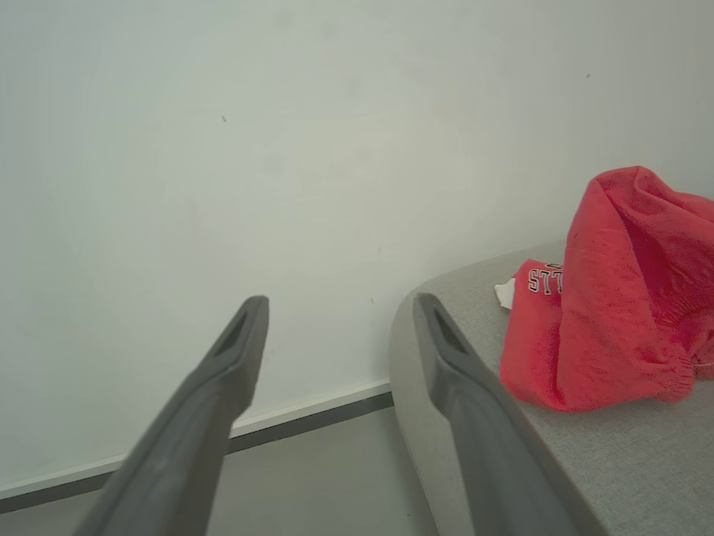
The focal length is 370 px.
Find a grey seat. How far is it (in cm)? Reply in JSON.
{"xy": [707, 464], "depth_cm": 20.9}
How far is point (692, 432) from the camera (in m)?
0.226
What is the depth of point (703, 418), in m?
0.229
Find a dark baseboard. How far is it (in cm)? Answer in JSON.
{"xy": [347, 412], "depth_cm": 73.3}
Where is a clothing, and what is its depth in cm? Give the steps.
Location: (668, 307)
Endpoints: (649, 170), (661, 399)
Apparent span = √((661 - 649)² + (399 - 170)²) = 229 px
True span ≈ 15.4 cm
Depth = focal length × true span / apparent span = 370 × 15.4 / 229 = 24.9 cm
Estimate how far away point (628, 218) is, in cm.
25.4
